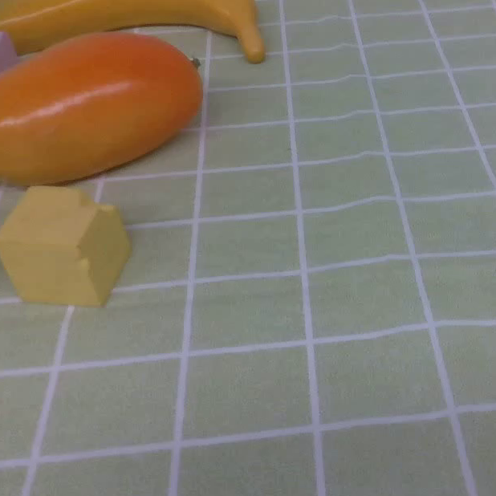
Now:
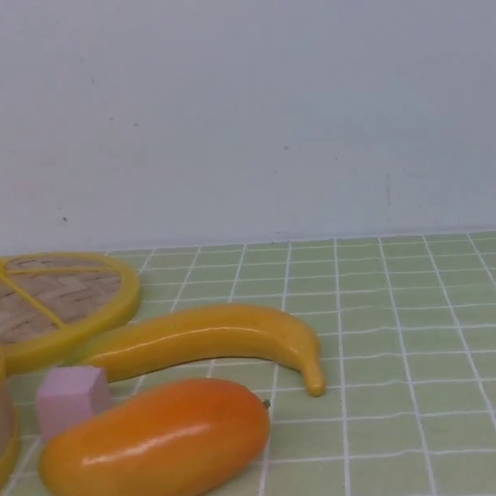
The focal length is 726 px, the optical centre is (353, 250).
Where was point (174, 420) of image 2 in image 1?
[88, 76]
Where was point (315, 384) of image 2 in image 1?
[254, 48]
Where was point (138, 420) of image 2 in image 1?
[46, 77]
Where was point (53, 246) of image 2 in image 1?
out of view
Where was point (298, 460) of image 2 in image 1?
[238, 126]
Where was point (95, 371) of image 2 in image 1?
out of view
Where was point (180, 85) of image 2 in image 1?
out of view
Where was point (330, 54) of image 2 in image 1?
out of view
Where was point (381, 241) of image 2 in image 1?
out of view
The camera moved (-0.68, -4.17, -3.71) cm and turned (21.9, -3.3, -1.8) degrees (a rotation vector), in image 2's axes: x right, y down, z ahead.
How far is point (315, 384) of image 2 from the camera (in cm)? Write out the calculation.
In image 1: (254, 48)
Lens distortion: small
Without the rotation = (254, 48) rotated by (-21.9, 3.3, 1.8) degrees = (301, 329)
Disparity in y = 329 − 384 = -55 px
Pixels from centre = 329 − 250 = 79 px
Depth = (focal length × move down − pixels from centre × move ahead) ÷ disparity = (726 × (-4.17) − 79 × (-3.71)) ÷ (-55) = (-3027.42 − (-293.09)) ÷ (-55) = -2734.33 ÷ (-55) = 49.7 cm
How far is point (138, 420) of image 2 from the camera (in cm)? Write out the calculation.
In image 1: (46, 77)
Lens distortion: small
Without the rotation = (46, 77) rotated by (-21.9, 3.3, 1.8) degrees = (101, 351)
Disparity in y = 351 − 420 = -69 px
Pixels from centre = 351 − 250 = 101 px
Depth = (focal length × move down − pixels from centre × move ahead) ÷ disparity = (726 × (-4.17) − 101 × (-3.71)) ÷ (-69) = (-3027.42 − (-374.71)) ÷ (-69) = -2652.71 ÷ (-69) = 38.4 cm
